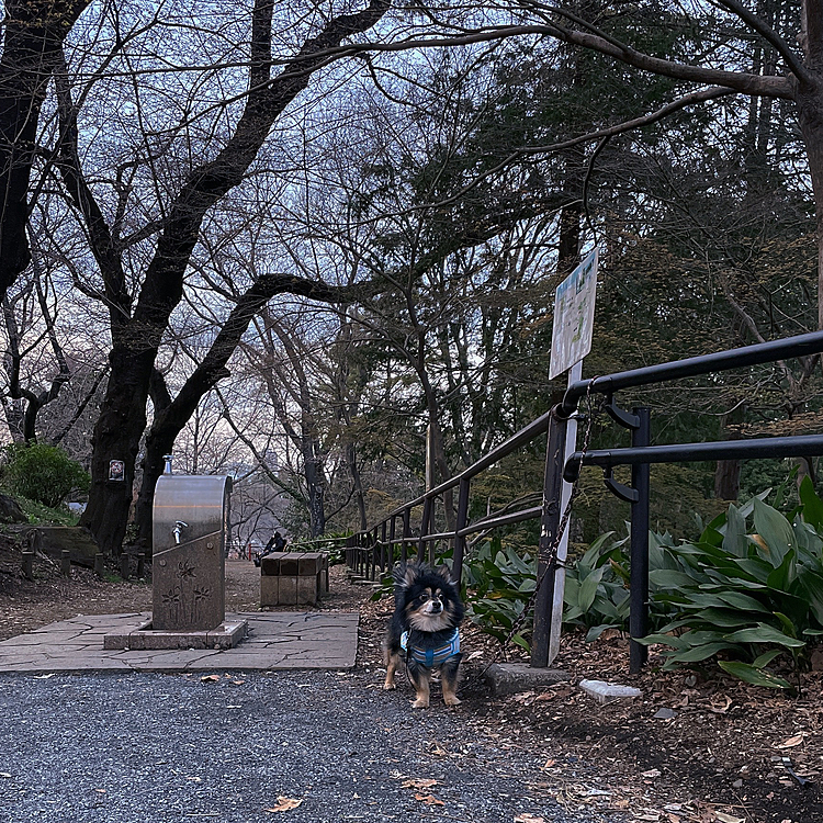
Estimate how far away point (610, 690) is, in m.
3.090
